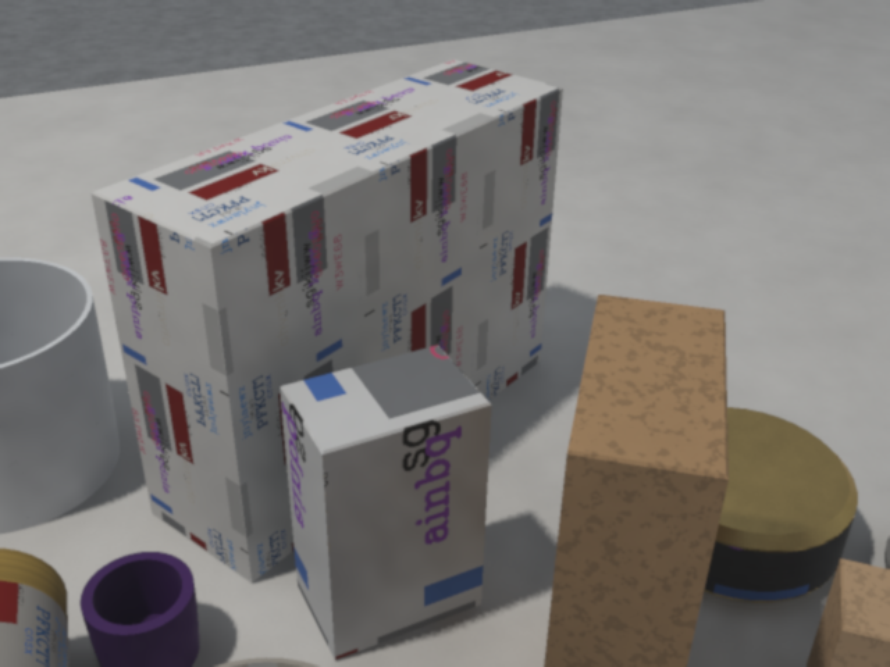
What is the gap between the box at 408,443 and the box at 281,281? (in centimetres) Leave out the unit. 1.5
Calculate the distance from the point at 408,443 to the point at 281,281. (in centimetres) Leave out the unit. 7.1
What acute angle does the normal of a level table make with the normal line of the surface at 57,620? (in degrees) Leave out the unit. 73
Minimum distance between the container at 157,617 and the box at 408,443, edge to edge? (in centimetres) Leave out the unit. 3.9
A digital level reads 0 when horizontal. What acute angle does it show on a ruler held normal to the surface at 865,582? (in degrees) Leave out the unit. 90
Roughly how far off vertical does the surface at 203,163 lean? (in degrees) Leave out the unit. 90
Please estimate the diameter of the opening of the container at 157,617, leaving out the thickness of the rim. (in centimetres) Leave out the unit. 2.9
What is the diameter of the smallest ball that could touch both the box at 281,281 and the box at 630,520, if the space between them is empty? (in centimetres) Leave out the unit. 9.8
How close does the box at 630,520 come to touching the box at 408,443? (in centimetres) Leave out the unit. 3.0
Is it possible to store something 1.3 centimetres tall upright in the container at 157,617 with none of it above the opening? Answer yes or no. Yes
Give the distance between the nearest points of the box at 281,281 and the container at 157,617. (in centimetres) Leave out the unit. 2.6
